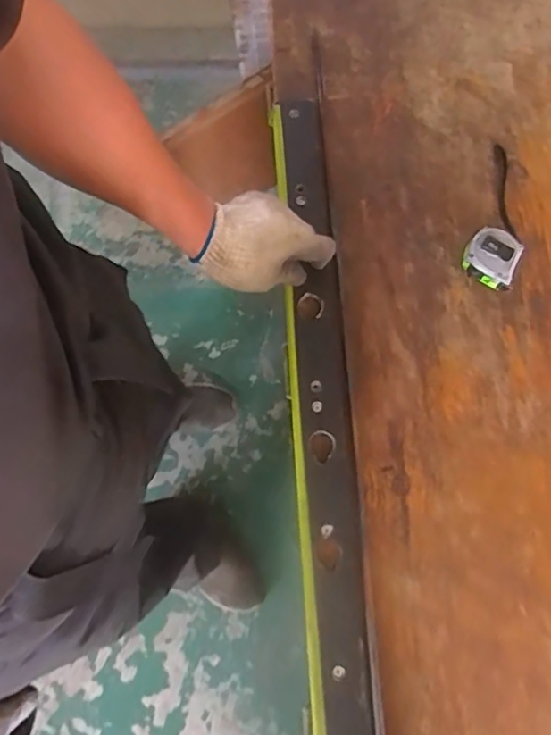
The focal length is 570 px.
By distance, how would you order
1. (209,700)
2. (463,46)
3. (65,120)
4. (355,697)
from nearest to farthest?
(65,120) < (355,697) < (463,46) < (209,700)

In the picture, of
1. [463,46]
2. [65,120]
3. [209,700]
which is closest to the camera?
[65,120]

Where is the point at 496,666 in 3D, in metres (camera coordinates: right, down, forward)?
(0.206, 0.269, 0.571)

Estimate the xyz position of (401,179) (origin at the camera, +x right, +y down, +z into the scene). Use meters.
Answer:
(0.152, -0.227, 0.655)

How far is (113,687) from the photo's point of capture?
4.260ft

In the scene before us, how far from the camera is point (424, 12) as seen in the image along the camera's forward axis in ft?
2.30

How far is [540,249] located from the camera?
644 millimetres

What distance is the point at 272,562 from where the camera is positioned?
4.252 ft

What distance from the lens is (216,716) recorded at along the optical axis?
4.206 ft

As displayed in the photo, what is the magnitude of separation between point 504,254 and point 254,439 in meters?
0.87

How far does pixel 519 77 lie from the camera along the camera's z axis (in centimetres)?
66.8

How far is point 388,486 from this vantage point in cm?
60.7

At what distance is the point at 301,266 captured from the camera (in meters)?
0.62

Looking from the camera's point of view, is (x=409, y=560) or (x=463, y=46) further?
(x=463, y=46)

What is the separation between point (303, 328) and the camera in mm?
636

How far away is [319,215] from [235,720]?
1.08 m

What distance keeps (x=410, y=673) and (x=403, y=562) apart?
0.09m

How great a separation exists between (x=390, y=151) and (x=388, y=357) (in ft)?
0.83

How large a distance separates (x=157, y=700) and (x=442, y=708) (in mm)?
896

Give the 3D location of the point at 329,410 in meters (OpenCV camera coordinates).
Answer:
(0.059, 0.040, 0.614)

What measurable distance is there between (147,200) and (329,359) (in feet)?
0.85

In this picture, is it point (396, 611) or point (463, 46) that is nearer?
point (396, 611)

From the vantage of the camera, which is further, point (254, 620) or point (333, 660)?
point (254, 620)
